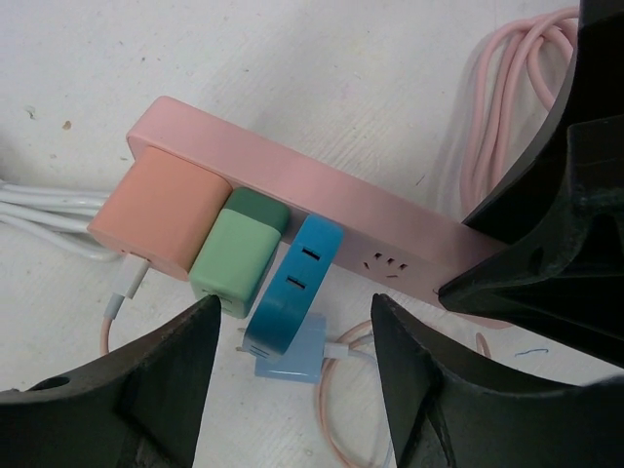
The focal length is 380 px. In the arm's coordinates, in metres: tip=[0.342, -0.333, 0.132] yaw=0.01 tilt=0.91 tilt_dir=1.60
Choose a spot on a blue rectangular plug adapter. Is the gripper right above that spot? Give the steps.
Blue rectangular plug adapter: pixel (292, 283)
Where the gripper would land: (297, 299)
Offset right in the picture ≈ -0.001 m
Offset up in the picture ≈ 0.007 m
Picture right, in the arm's axes = (cos(yaw), sin(yaw)) = (cos(0.01), sin(0.01)) = (1.000, 0.010)
Picture up, in the arm's axes = (-sin(yaw), cos(yaw)) = (-0.010, 1.000)
Move = offset right × picture right + offset up × picture up = -0.001 × (1.000, 0.010) + 0.007 × (-0.010, 1.000) = (-0.001, 0.007) m
Target = tip + move = (0.342, -0.333) + (-0.001, 0.007) = (0.341, -0.326) m
Length of the move = √((-0.001)² + 0.007²) = 0.007 m
Lined up (within 0.02 m)? 0.007 < 0.02, so yes
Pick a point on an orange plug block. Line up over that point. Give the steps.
Orange plug block: pixel (166, 209)
Where the gripper would land: (297, 299)
Offset right in the picture ≈ -0.052 m
Offset up in the picture ≈ 0.036 m
Picture right, in the arm's axes = (cos(yaw), sin(yaw)) = (cos(0.01), sin(0.01)) = (1.000, 0.010)
Picture up, in the arm's axes = (-sin(yaw), cos(yaw)) = (-0.010, 1.000)
Move = offset right × picture right + offset up × picture up = -0.052 × (1.000, 0.010) + 0.036 × (-0.010, 1.000) = (-0.052, 0.035) m
Target = tip + move = (0.342, -0.333) + (-0.052, 0.035) = (0.290, -0.298) m
Length of the move = √((-0.052)² + 0.035²) = 0.063 m
Lined up before the move (within 0.02 m)? 0.063 ≥ 0.02, so no
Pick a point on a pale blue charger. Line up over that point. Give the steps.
Pale blue charger: pixel (292, 364)
Where the gripper would land: (297, 299)
Offset right in the picture ≈ -0.008 m
Offset up in the picture ≈ -0.048 m
Picture right, in the arm's axes = (cos(yaw), sin(yaw)) = (cos(0.01), sin(0.01)) = (1.000, 0.010)
Picture up, in the arm's axes = (-sin(yaw), cos(yaw)) = (-0.010, 1.000)
Move = offset right × picture right + offset up × picture up = -0.008 × (1.000, 0.010) + (-0.048) × (-0.010, 1.000) = (-0.008, -0.048) m
Target = tip + move = (0.342, -0.333) + (-0.008, -0.048) = (0.334, -0.381) m
Length of the move = √((-0.008)² + (-0.048)²) = 0.049 m
Lined up before the move (within 0.02 m)? 0.049 ≥ 0.02, so no
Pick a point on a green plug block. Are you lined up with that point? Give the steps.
Green plug block: pixel (239, 253)
Where the gripper would land: (297, 299)
Offset right in the picture ≈ -0.023 m
Offset up in the picture ≈ 0.018 m
Picture right, in the arm's axes = (cos(yaw), sin(yaw)) = (cos(0.01), sin(0.01)) = (1.000, 0.010)
Picture up, in the arm's axes = (-sin(yaw), cos(yaw)) = (-0.010, 1.000)
Move = offset right × picture right + offset up × picture up = -0.023 × (1.000, 0.010) + 0.018 × (-0.010, 1.000) = (-0.023, 0.018) m
Target = tip + move = (0.342, -0.333) + (-0.023, 0.018) = (0.319, -0.315) m
Length of the move = √((-0.023)² + 0.018²) = 0.029 m
Lined up (within 0.02 m)? 0.029 ≥ 0.02, so no
